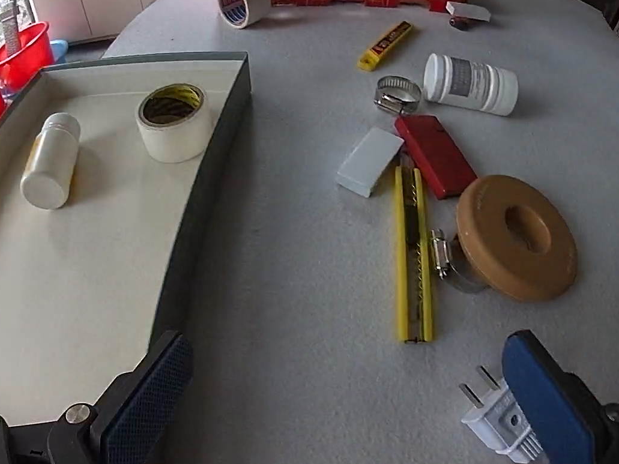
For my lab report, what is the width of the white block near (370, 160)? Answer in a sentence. I'd put it at 1 inch.
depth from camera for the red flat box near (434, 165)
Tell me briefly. 9 inches.
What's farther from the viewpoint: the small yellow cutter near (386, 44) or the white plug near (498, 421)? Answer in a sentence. That would be the small yellow cutter.
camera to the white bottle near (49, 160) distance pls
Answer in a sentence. The white bottle near (49, 160) sits about 7 inches away.
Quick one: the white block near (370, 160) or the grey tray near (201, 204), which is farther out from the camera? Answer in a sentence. The white block is farther.
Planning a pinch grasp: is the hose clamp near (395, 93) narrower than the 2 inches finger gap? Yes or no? Yes.
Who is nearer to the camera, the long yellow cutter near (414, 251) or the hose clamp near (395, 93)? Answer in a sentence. The long yellow cutter is nearer the lens.
